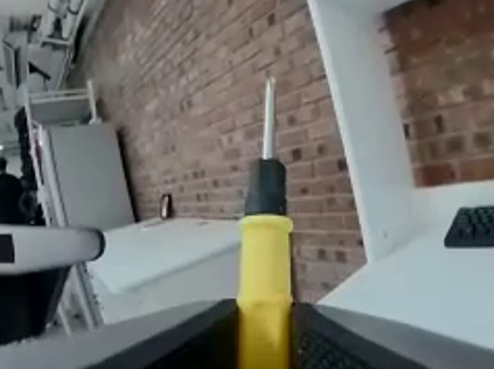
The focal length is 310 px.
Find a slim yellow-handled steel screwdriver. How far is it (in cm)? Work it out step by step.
Location: (260, 322)
Endpoints: (239, 287), (291, 288)
Span in the image = sqrt((291 - 239)^2 + (288 - 287)^2) = 52 px
Actual span ≈ 1.8 cm
Distance from the camera = focal length * actual span / span in the image = 310 * 1.8 / 52 = 10.7 cm
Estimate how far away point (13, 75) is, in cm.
305.7
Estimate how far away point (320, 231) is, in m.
1.031
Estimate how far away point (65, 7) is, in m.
2.216
